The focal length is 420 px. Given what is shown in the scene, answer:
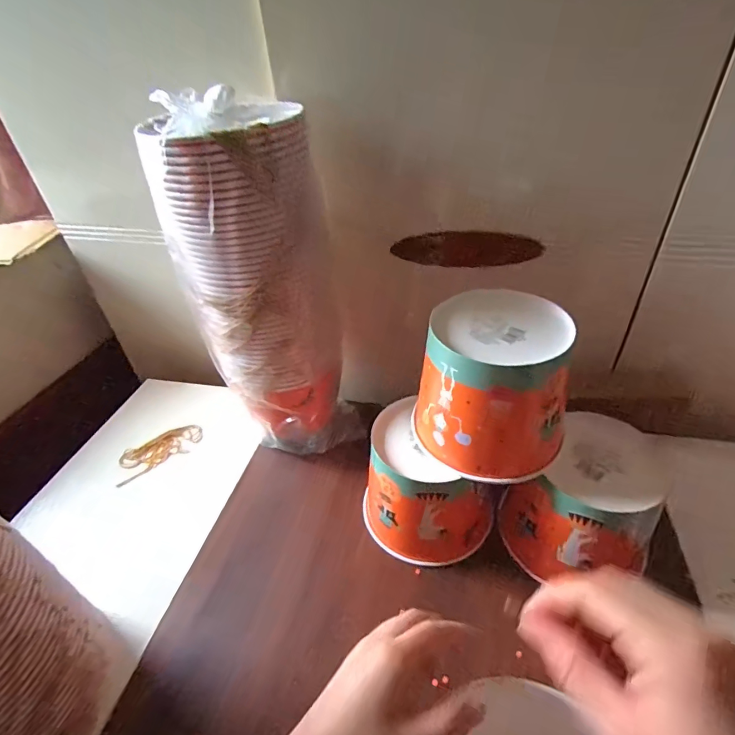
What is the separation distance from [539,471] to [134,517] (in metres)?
0.576

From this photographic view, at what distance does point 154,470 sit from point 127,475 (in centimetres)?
3.8

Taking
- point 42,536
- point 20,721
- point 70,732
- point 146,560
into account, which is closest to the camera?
point 20,721

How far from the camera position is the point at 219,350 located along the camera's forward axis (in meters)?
0.555

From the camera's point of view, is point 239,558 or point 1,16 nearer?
point 239,558

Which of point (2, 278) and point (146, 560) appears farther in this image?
point (2, 278)

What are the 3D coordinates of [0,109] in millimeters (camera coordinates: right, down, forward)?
(-592, -417, 686)

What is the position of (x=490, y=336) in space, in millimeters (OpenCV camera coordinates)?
(117, -29, 404)

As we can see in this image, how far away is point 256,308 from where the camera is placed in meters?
0.477

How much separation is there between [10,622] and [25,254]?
70.1cm

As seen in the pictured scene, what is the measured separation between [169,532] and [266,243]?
1.621ft

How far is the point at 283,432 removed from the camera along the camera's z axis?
0.595 m

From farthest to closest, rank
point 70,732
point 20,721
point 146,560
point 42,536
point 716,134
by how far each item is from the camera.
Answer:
point 716,134 > point 146,560 > point 42,536 > point 70,732 > point 20,721

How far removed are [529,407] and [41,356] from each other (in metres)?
1.007

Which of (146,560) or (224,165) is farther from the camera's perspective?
(146,560)

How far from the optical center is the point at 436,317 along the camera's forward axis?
42.4 cm

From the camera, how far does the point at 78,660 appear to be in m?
0.394

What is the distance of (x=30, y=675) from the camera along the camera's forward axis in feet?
1.159

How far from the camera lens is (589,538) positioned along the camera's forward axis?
1.377ft

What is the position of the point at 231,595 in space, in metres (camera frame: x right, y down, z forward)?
(-0.156, 0.260, 0.484)

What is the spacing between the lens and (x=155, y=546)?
2.151 feet

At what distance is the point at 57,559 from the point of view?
0.577 m

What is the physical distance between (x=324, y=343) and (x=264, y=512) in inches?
9.40
